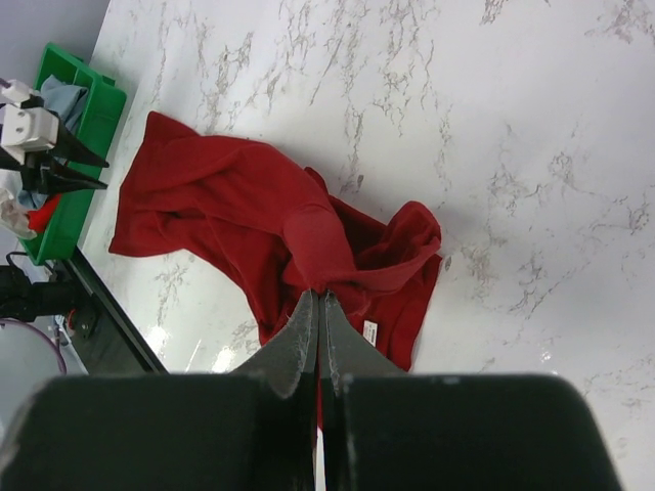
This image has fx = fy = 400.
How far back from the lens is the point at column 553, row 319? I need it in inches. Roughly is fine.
Approximately 13 in

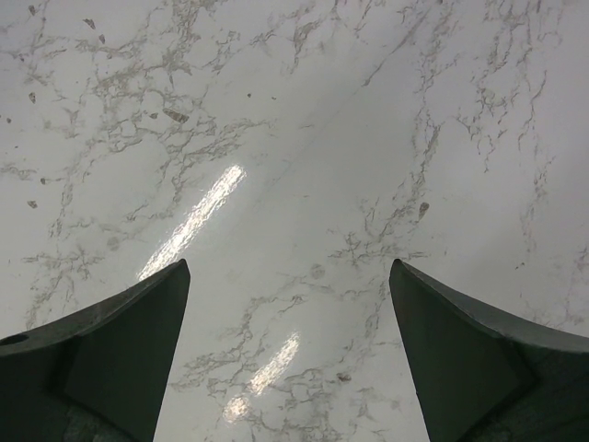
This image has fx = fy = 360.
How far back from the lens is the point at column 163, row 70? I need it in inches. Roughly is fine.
Approximately 13 in

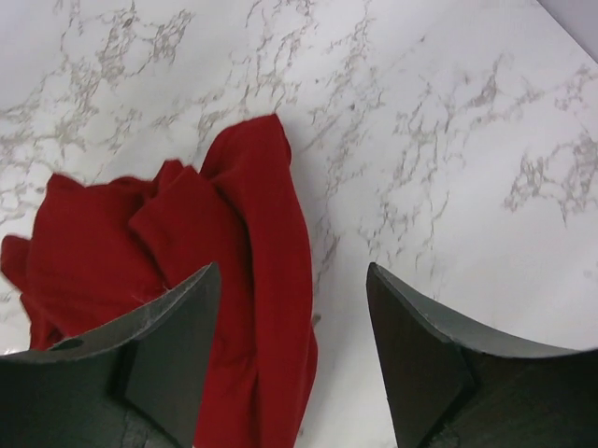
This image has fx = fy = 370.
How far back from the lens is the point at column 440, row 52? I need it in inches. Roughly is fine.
Approximately 12 in

